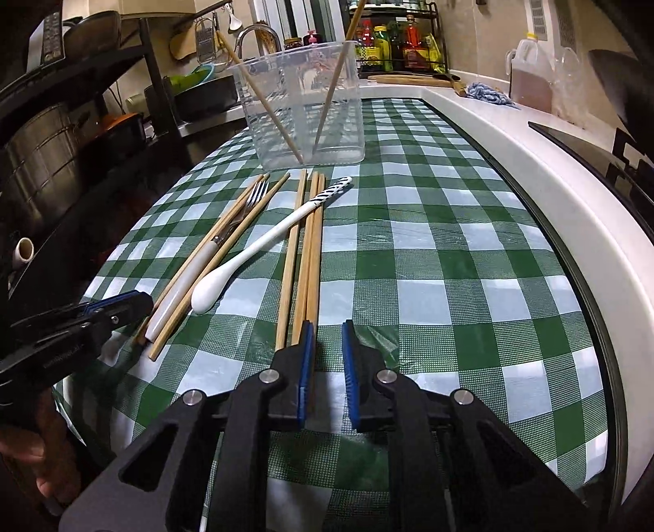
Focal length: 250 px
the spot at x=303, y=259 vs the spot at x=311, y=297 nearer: the spot at x=311, y=297
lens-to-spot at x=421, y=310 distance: 5.3 inches
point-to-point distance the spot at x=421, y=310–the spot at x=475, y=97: 21.5 inches
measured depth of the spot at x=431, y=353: 4.6 inches
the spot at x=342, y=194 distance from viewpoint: 9.2 inches
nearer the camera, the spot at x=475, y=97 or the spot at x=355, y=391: the spot at x=355, y=391
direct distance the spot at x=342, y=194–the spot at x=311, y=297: 4.9 inches
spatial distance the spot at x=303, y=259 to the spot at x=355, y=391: 4.4 inches
